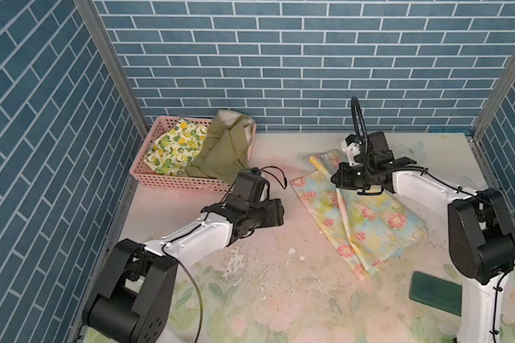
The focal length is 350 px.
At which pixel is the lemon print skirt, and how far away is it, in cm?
(167, 148), 114.7 cm
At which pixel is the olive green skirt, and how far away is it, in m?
(224, 153), 1.075 m
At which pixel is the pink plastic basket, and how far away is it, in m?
(197, 153), 1.147 m
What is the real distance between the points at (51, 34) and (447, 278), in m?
1.134
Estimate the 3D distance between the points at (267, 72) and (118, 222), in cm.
65.1
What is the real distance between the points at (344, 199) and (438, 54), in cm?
51.9
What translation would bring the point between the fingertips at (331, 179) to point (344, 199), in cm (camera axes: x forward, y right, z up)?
0.6, 3.9, -5.8
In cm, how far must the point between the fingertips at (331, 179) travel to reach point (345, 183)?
10.6
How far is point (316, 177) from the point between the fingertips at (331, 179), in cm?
11.4
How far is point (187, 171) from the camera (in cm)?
102.0
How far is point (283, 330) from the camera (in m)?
0.819
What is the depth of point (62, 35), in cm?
84.0
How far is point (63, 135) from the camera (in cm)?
83.5
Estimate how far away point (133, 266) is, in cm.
50.4
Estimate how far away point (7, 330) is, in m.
0.667
